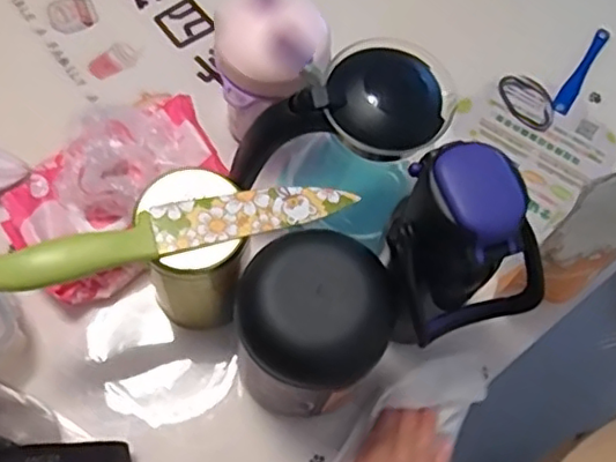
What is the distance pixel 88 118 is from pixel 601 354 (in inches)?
47.05

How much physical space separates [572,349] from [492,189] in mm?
1124

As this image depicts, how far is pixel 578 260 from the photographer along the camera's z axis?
21.62 inches

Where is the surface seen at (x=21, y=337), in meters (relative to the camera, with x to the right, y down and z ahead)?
(-0.237, 0.088, 0.580)

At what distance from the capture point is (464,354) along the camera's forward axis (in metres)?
0.611

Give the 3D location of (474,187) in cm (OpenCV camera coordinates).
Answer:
(10.0, -2.6, 42.6)

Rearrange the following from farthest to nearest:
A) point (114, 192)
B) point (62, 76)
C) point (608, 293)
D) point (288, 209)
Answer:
1. point (608, 293)
2. point (62, 76)
3. point (114, 192)
4. point (288, 209)

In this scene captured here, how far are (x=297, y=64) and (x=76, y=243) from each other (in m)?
0.216

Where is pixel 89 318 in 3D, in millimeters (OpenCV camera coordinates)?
(-187, 75, 602)

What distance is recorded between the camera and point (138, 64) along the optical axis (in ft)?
2.369

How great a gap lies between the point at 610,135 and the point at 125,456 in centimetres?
55.0

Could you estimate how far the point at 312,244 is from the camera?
478mm

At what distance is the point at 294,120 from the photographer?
0.513 metres

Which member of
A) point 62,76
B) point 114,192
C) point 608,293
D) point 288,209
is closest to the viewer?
point 288,209

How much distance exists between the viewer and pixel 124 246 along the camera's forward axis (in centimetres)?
47.6

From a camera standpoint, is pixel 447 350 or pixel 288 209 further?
pixel 447 350

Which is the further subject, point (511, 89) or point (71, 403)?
point (511, 89)

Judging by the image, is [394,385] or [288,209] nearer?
[288,209]

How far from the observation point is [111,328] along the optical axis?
602mm

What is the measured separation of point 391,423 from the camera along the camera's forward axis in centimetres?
57.8

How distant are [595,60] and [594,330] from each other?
0.819 m

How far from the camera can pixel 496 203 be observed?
0.423 meters

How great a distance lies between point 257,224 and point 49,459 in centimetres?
20.8
